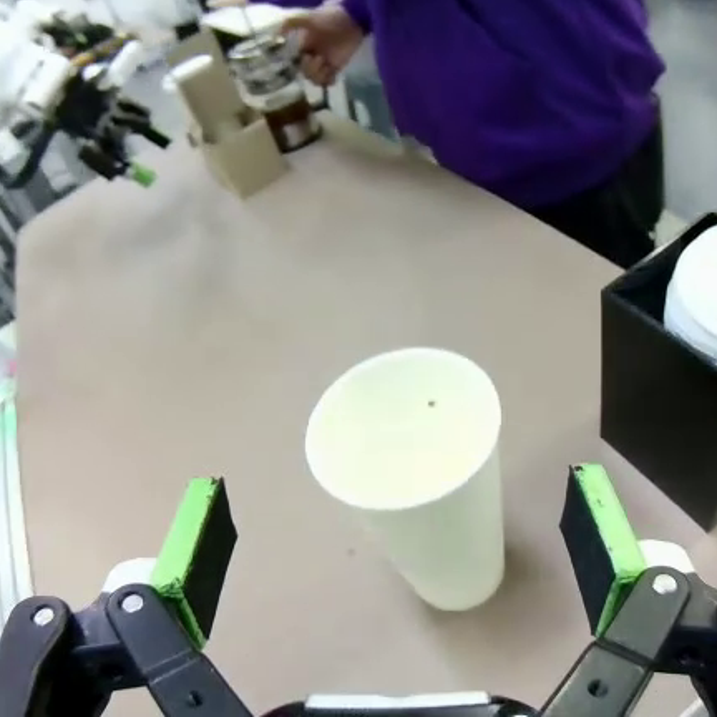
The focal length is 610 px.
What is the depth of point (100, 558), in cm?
45.5
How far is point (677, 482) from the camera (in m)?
0.338
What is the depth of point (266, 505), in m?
0.453
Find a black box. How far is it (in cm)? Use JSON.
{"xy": [702, 435], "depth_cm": 29.2}
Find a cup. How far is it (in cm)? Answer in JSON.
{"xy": [404, 430], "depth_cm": 31.7}
